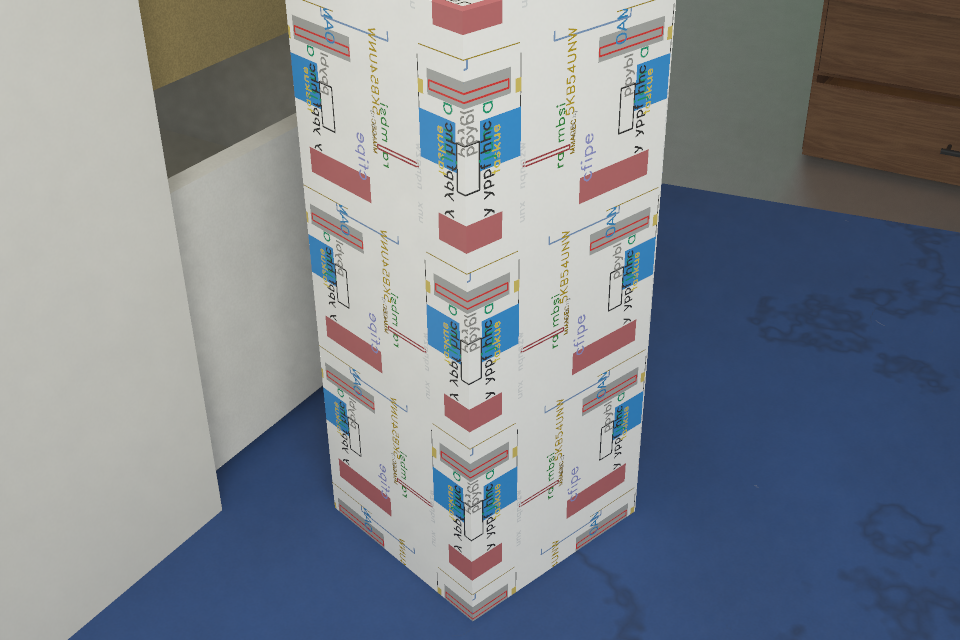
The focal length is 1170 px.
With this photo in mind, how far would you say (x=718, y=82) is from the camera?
8.877ft

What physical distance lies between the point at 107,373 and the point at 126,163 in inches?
2.36

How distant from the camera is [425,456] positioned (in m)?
0.334

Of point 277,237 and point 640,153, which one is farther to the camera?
point 277,237

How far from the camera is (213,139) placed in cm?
63.1

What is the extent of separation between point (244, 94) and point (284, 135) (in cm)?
23.2

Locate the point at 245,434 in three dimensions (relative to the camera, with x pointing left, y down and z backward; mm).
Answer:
(82, 40, -411)

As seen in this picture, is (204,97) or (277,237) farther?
(204,97)

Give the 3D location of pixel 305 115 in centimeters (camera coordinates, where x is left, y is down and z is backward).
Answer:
(4.7, -5.5, -31.5)

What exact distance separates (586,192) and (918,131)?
2.080m

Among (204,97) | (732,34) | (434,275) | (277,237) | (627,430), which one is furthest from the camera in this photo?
(732,34)

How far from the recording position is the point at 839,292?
510mm

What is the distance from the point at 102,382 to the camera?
12.94 inches

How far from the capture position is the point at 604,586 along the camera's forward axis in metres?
0.362

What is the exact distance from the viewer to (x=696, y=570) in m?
0.367

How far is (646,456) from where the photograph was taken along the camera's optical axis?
1.363 ft

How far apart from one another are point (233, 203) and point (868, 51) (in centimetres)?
206.6

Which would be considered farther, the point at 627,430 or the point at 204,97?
the point at 204,97

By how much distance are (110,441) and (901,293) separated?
339 millimetres

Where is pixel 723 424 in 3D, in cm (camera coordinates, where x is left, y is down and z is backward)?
(-8.9, 3.8, -43.1)

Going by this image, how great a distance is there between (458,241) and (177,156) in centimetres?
37.4

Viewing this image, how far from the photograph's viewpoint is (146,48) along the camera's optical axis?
0.323 meters

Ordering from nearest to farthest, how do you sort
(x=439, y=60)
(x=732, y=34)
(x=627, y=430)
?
(x=439, y=60)
(x=627, y=430)
(x=732, y=34)
